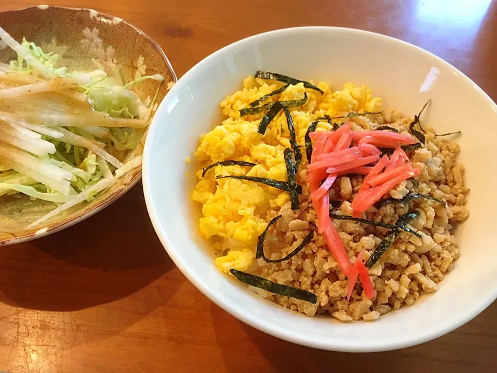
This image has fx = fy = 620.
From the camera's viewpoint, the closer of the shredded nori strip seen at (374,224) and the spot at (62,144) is the shredded nori strip seen at (374,224).
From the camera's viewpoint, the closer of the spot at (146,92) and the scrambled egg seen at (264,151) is the scrambled egg seen at (264,151).
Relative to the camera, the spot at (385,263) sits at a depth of 11.1 in.
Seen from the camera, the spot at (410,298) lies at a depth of 10.9 in.
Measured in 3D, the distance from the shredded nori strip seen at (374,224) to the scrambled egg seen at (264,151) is 2.6 in.
